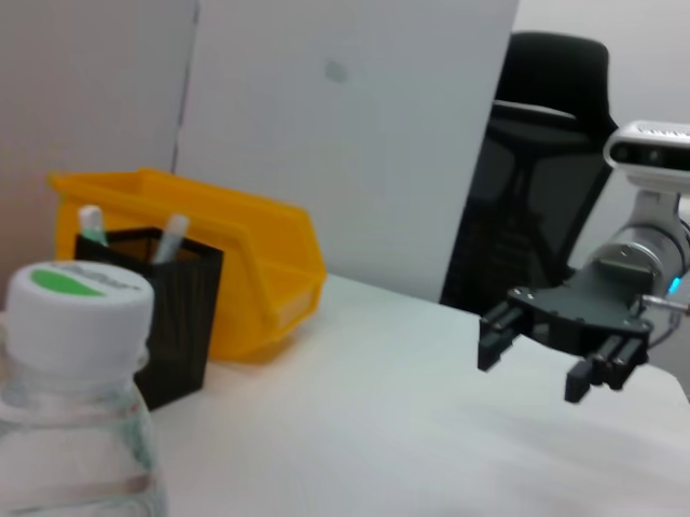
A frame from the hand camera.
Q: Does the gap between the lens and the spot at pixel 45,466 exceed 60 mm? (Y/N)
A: Y
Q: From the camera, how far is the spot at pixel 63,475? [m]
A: 0.154 m
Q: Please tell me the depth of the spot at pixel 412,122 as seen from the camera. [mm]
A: 844 mm
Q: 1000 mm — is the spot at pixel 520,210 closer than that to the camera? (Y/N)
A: N
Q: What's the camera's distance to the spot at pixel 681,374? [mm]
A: 2574 mm
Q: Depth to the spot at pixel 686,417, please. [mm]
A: 637 mm
